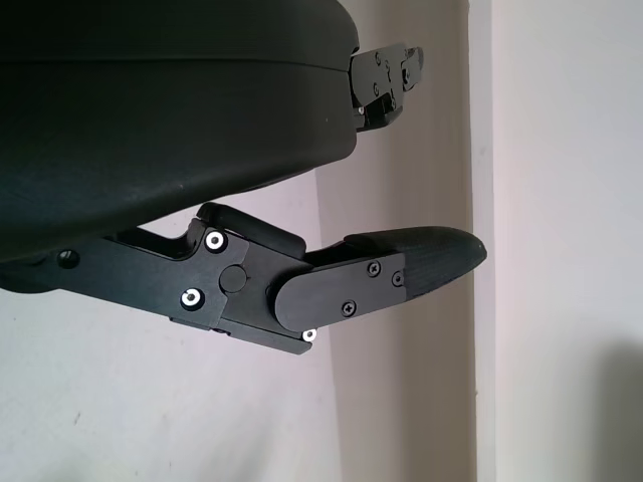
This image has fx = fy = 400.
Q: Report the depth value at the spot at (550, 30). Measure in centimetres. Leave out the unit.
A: 32.9
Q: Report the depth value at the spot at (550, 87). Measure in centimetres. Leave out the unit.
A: 33.8
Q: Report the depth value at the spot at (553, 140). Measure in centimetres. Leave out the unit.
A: 34.7
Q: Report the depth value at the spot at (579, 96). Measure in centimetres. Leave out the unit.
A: 33.9
